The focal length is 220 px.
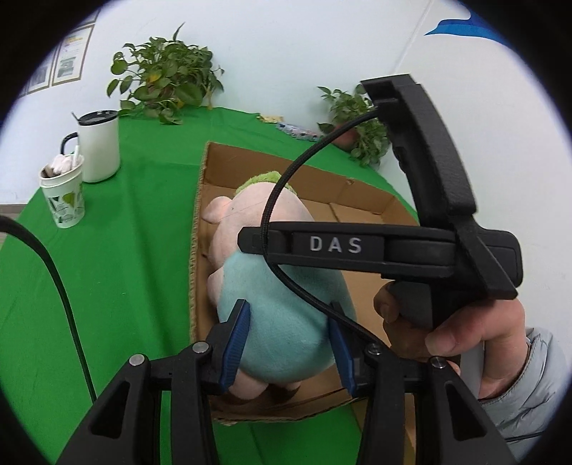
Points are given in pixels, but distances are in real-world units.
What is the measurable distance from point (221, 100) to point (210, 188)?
0.85 meters

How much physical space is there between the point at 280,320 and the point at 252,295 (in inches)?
0.78

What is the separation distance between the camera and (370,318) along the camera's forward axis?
0.28 meters

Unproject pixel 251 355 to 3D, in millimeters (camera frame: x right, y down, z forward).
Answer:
(-20, 57, 107)

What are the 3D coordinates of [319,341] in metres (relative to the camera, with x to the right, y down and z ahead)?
(0.016, 0.047, 0.102)

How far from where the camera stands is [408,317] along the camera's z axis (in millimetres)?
115

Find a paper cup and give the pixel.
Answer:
[64,200]

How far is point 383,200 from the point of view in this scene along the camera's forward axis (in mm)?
496

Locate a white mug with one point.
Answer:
[98,146]

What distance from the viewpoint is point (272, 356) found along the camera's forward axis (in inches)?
4.08

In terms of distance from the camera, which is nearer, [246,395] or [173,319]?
[246,395]

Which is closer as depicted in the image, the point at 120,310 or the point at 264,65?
the point at 120,310

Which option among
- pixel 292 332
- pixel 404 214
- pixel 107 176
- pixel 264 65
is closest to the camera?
pixel 292 332

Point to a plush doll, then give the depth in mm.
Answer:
(282, 314), 104 mm

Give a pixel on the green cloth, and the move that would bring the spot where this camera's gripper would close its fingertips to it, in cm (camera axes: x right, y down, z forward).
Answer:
(125, 250), offset (-20.5, -3.1, 9.0)

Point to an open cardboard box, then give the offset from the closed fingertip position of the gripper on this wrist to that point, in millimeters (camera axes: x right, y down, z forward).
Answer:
(364, 204), offset (183, -139, 367)

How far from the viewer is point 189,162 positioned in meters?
0.42

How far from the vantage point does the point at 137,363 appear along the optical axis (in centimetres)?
5.8

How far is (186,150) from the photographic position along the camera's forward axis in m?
0.46

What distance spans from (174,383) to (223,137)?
0.68 meters

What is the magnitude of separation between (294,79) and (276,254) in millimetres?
1212

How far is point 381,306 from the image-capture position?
0.414 ft
